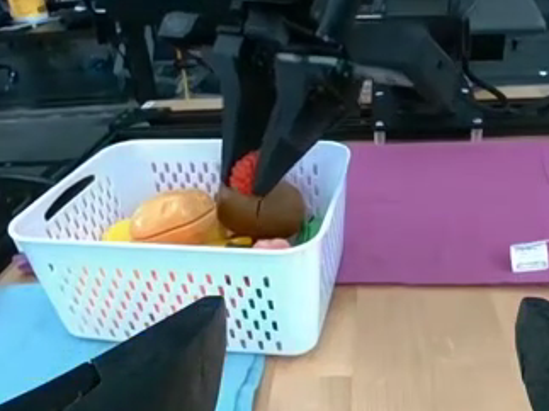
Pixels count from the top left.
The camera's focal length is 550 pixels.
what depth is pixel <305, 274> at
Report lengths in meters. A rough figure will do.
About 0.30 m.
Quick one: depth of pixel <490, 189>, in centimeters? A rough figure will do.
Maybe 48 cm.
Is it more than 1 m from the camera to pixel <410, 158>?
No.
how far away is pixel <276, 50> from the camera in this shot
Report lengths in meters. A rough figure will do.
Its depth is about 0.32 m.
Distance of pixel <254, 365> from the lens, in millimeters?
Estimated at 328 mm.
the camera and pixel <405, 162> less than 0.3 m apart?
No.
